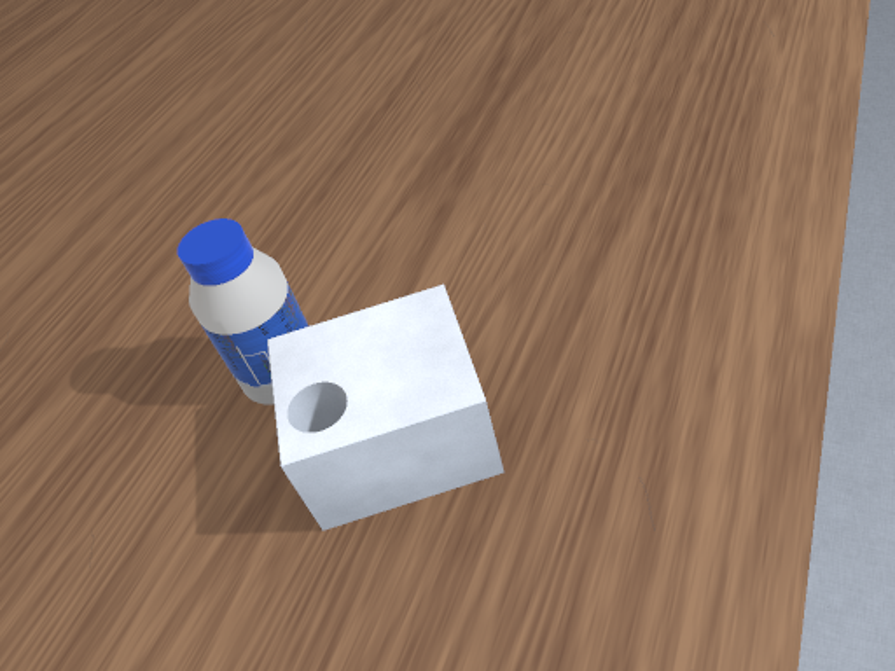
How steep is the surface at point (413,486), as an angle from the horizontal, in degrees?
90°
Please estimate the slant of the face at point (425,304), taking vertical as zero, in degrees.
90°
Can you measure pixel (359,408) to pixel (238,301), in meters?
0.080 m
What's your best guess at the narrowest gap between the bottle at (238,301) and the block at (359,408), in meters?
0.010 m
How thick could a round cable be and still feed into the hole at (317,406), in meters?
0.025 m
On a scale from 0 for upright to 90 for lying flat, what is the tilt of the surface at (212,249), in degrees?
90°
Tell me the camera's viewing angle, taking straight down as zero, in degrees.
43°
